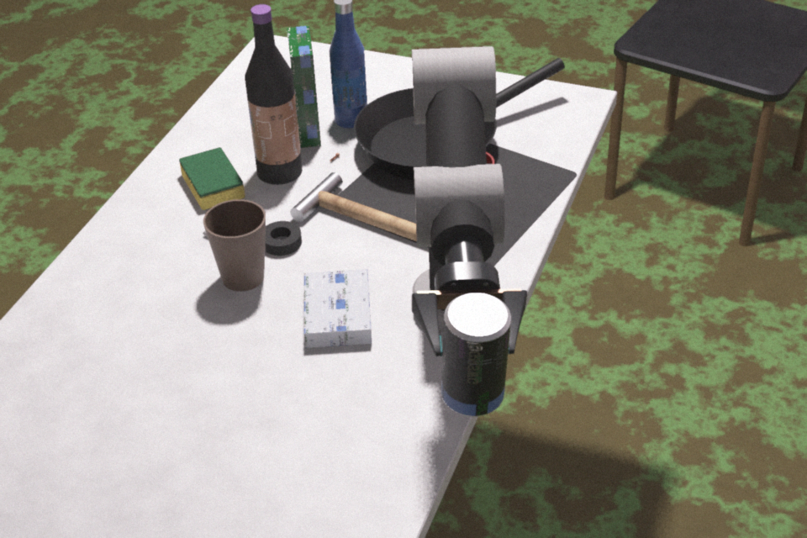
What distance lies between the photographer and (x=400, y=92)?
2.210 meters

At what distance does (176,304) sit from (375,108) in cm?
54.3

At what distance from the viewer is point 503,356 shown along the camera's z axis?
1260mm

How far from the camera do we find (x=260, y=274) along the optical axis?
6.164 ft

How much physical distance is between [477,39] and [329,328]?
8.066ft

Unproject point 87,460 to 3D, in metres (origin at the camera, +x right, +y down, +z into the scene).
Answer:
(-0.408, 0.247, 1.636)

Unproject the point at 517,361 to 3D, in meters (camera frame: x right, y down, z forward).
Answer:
(0.264, 0.215, 2.935)

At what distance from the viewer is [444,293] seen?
133.6 centimetres

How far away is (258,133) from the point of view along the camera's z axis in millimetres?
2029

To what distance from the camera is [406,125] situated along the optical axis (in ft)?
7.214

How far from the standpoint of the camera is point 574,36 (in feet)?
13.331

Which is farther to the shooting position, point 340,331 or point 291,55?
point 291,55

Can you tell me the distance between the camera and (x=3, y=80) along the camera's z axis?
13.022 feet

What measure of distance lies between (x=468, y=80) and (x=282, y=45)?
0.992m

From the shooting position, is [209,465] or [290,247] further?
[290,247]

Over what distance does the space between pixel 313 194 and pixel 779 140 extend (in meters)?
1.991

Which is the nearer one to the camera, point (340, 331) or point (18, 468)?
point (18, 468)

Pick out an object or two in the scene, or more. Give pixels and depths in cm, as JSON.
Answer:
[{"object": "can", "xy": [475, 354], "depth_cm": 123.9}, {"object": "hammer", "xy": [349, 208], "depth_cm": 199.3}]
